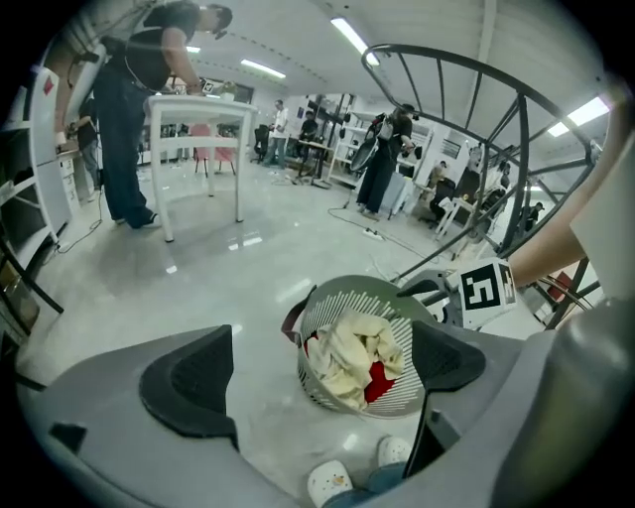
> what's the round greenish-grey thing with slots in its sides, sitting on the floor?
a laundry basket
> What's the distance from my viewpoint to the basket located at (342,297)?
16.8 inches
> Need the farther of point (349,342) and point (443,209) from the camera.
Point (443,209)
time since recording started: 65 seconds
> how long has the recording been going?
it's been going for 65 seconds.
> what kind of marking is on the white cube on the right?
it has a black and white square marker pattern, like a fiducial tag.
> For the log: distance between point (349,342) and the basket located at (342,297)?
5.1 inches
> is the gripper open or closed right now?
it's open
